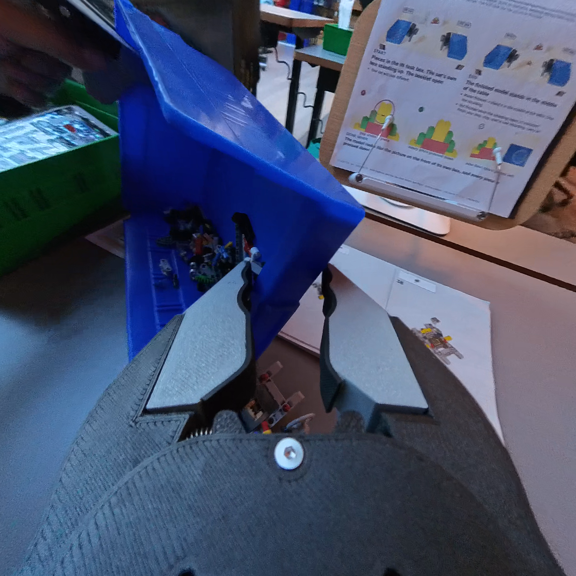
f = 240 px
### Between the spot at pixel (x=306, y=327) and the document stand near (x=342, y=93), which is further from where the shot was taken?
The document stand near (x=342, y=93).

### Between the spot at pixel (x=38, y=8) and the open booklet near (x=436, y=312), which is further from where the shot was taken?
The open booklet near (x=436, y=312).

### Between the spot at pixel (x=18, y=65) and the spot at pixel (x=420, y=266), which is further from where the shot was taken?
The spot at pixel (x=420, y=266).

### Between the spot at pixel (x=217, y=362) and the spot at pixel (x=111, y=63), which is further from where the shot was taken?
The spot at pixel (x=111, y=63).

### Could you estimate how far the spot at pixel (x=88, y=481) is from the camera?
49 mm.

